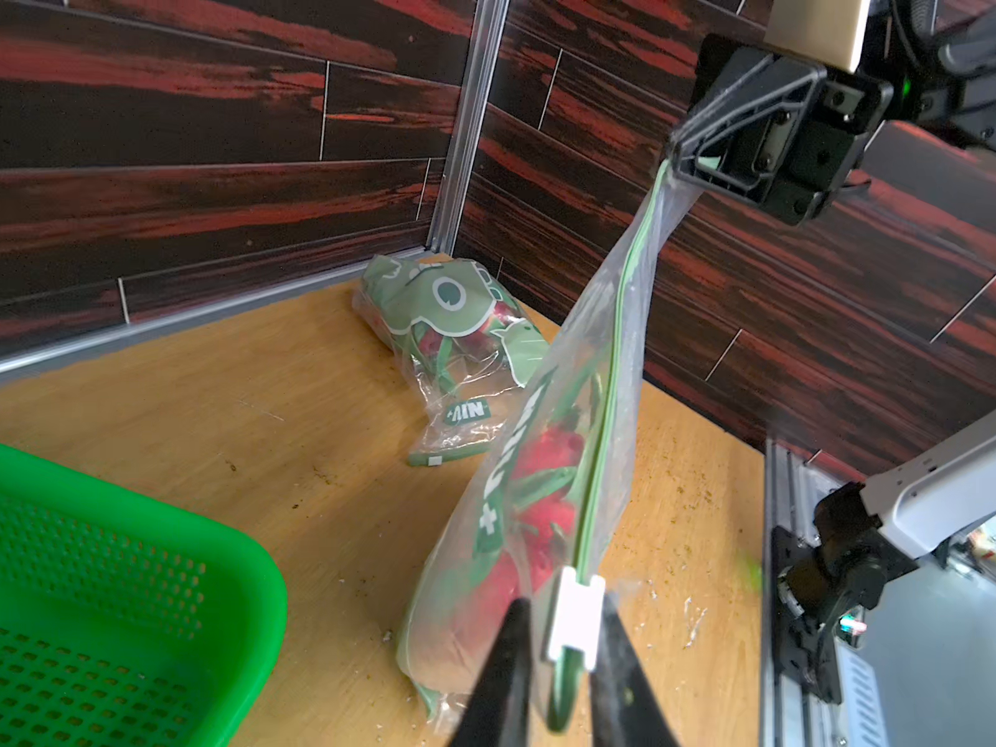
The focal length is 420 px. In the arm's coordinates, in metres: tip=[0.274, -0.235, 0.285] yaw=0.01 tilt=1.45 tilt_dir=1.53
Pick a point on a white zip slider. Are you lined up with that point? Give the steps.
White zip slider: at (577, 607)
Where the gripper would land if lowered vertically: (553, 614)
Error right in the picture ≈ 0.002 m
Error up in the picture ≈ -0.003 m
Picture right, in the arm's axes = (cos(yaw), sin(yaw)) = (cos(0.01), sin(0.01)) = (1.000, 0.010)
Picture up, in the arm's axes = (-sin(yaw), cos(yaw)) = (-0.010, 1.000)
Move = error right × picture right + error up × picture up = 0.002 × (1.000, 0.010) + (-0.003) × (-0.010, 1.000) = (0.002, -0.003) m
Goal = tip + move = (0.274, -0.235) + (0.002, -0.003) = (0.276, -0.238) m
Length of the move = √(0.002² + (-0.003)²) = 0.004 m
Lined up (within 0.02 m)? 0.004 < 0.02, so yes
